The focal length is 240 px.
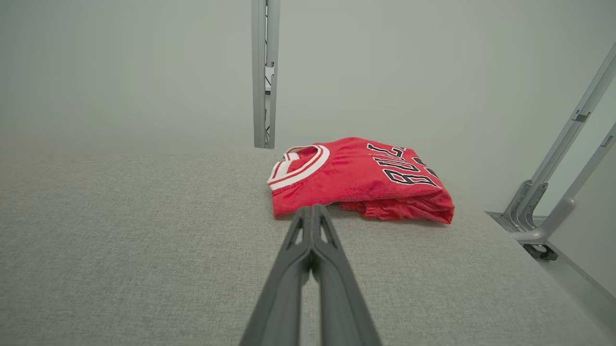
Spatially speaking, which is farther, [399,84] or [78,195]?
[399,84]

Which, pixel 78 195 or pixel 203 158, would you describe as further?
pixel 203 158

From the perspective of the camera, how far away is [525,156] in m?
0.843

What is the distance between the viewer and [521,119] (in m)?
0.773

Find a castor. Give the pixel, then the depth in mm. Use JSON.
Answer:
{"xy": [540, 252], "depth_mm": 828}

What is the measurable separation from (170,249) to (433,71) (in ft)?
2.655

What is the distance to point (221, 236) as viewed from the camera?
0.816 feet

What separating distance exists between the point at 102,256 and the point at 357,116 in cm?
72.2

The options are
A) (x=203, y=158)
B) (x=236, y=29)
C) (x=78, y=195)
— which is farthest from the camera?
(x=236, y=29)

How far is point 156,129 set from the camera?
0.760 m

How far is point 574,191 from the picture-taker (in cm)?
72.9

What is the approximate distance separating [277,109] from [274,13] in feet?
0.825

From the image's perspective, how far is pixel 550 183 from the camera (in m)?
0.880

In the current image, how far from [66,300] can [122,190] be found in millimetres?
153

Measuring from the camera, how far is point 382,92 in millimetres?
730

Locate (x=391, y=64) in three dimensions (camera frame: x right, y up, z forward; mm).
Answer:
(244, 376, 690)

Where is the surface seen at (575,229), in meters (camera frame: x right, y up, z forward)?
(0.869, -0.121, 0.729)

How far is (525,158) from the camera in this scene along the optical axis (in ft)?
2.777
